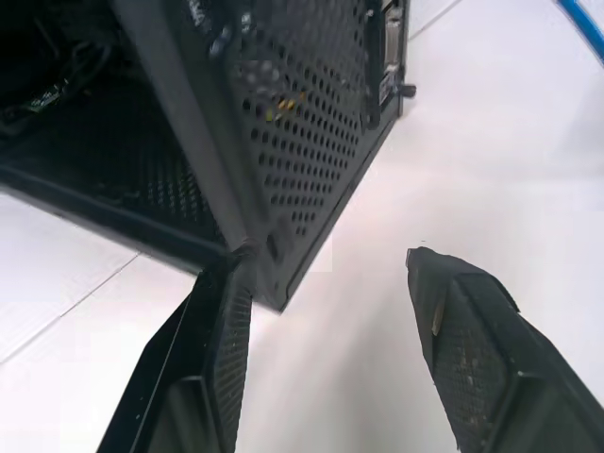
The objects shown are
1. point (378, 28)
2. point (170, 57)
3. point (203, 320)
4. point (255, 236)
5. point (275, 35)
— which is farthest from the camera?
point (378, 28)

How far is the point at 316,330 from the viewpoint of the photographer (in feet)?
0.597

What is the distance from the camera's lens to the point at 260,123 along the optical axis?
127 millimetres

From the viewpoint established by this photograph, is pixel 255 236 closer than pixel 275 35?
No

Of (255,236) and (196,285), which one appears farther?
(255,236)

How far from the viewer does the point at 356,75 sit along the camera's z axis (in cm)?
19.4

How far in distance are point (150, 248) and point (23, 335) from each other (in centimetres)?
8.2

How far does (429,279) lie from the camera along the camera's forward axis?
8.4 centimetres

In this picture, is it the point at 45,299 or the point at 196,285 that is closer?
the point at 196,285

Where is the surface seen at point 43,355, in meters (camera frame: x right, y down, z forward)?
(-0.136, 0.067, 0.193)

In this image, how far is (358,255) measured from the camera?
0.209 m

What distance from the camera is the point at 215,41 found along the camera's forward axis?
9.9 cm

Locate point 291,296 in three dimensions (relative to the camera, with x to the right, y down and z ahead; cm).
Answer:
(-0.6, 3.6, 19.7)

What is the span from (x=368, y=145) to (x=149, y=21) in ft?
0.566

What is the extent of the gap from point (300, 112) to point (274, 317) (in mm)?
102

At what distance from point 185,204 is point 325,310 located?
0.110m

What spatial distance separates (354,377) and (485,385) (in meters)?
0.105

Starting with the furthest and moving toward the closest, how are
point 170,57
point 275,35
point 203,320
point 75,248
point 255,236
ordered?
1. point 75,248
2. point 255,236
3. point 275,35
4. point 170,57
5. point 203,320

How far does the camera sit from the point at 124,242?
9.16 inches

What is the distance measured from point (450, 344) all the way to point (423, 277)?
0.017m

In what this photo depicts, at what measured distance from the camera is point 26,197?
27.3 centimetres

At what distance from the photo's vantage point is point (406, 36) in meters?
0.242

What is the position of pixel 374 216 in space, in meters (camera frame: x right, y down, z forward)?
(0.044, -0.008, 0.225)
